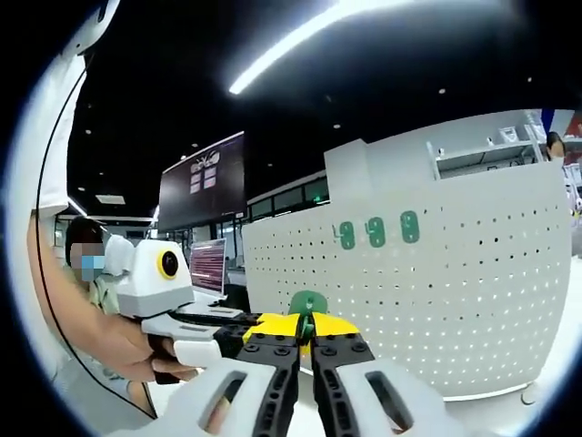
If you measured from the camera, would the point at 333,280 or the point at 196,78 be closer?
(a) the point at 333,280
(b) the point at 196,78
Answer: (a)
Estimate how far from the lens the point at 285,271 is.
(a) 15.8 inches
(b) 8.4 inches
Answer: (a)
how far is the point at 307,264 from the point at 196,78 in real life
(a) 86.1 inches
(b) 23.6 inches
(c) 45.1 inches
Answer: (a)
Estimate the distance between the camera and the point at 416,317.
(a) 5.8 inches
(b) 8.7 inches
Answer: (b)
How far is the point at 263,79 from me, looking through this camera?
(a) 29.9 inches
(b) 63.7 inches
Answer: (b)
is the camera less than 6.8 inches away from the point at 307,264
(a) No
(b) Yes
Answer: (a)
